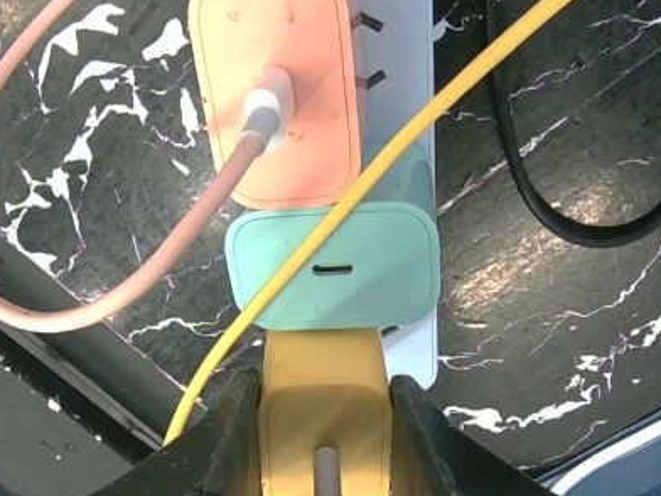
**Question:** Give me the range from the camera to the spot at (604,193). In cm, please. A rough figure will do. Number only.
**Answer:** 19

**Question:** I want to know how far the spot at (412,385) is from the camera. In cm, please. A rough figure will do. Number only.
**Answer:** 13

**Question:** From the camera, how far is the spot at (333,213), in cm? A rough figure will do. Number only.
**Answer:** 13

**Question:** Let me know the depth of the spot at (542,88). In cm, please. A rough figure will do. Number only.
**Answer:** 18

